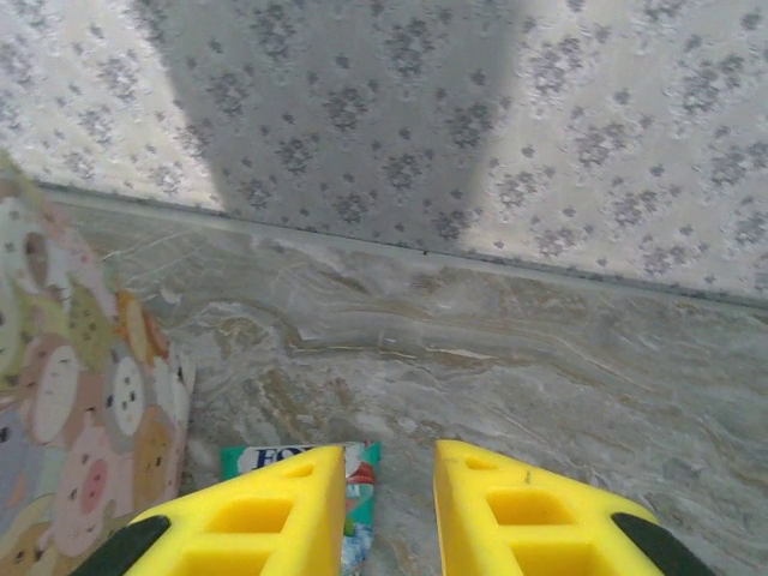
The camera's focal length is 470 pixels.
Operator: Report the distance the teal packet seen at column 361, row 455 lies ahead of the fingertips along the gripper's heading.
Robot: Approximately 8.9 inches
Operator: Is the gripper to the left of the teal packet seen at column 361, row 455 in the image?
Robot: No
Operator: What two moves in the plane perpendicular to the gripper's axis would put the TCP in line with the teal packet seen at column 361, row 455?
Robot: 0.8 inches left, 8.8 inches down
